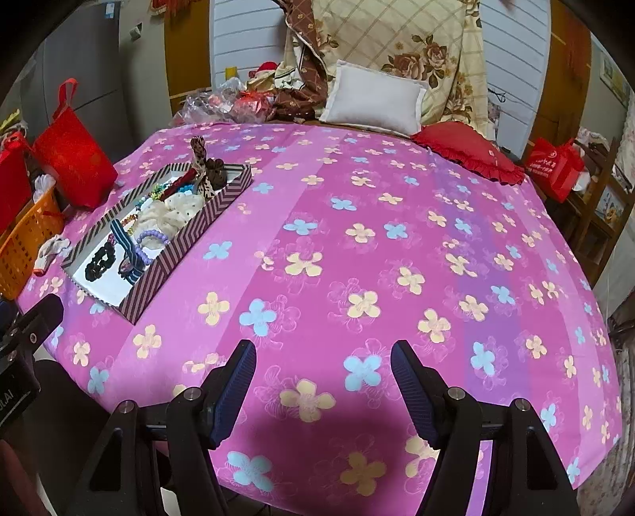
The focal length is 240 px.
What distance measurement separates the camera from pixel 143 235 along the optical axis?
289mm

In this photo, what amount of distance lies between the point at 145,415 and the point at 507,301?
0.390 m

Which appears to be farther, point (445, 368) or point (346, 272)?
point (346, 272)

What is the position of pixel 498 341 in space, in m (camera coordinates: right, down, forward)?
(0.216, 0.072, 0.232)

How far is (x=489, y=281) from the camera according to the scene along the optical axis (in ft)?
0.962

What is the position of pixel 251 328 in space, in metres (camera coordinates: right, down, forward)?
(-0.069, 0.047, 0.236)

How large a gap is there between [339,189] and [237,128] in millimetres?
557

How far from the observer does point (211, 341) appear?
22.2 centimetres

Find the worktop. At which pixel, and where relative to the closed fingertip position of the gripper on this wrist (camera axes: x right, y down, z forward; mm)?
[397,222], offset (120, -128, 230)

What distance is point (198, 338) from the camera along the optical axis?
0.223 metres

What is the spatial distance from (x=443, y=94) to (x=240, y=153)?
3.007 feet

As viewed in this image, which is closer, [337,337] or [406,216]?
[337,337]

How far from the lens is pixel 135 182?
45.2 centimetres

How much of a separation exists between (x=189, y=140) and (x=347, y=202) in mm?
637

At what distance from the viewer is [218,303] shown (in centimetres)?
25.2

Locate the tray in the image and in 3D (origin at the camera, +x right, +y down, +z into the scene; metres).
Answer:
(187,242), at (-0.178, -0.053, 0.291)

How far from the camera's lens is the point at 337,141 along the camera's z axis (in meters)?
0.594

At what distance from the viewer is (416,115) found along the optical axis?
2.581ft

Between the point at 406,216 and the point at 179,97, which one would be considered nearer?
the point at 406,216
